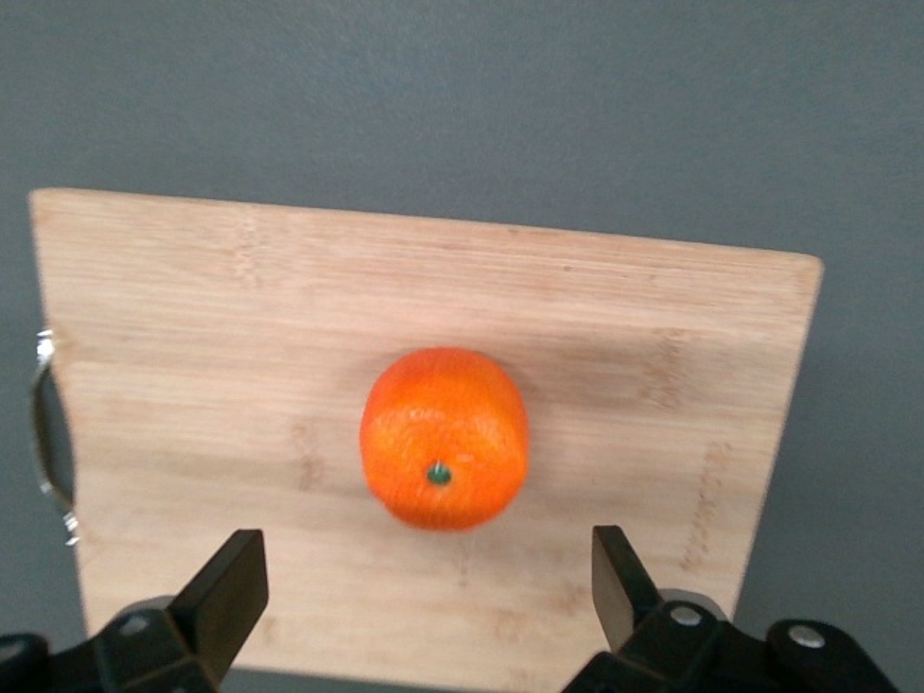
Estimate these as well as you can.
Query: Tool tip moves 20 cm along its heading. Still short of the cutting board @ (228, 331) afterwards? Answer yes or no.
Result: No.
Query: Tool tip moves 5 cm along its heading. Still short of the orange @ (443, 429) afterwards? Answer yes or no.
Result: No.
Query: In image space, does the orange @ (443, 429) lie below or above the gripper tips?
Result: Above.
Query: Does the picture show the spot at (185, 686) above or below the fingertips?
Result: Below.
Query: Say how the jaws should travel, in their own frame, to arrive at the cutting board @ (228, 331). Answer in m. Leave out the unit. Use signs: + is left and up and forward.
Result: 0.09, 0.06, 0.09
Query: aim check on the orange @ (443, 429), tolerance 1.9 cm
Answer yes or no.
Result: No.
